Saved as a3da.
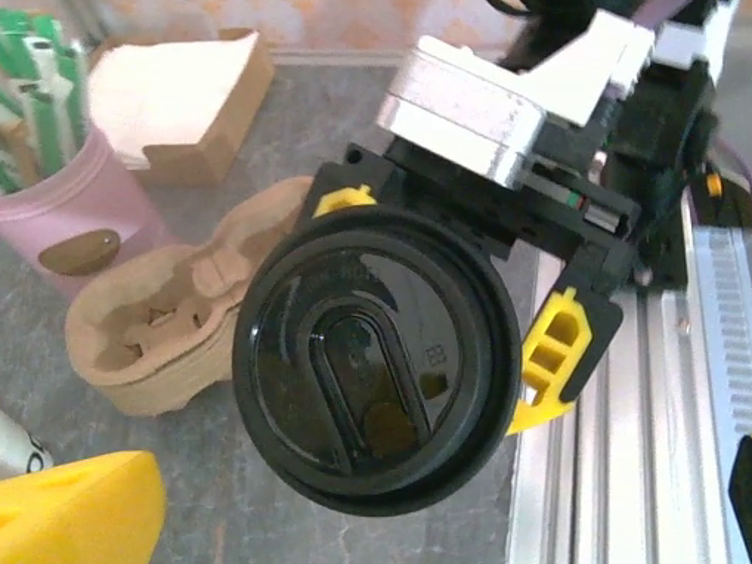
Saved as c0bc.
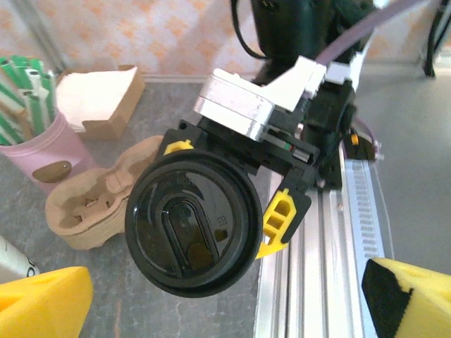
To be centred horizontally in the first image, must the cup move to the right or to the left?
Right
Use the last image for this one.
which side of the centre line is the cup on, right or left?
Left
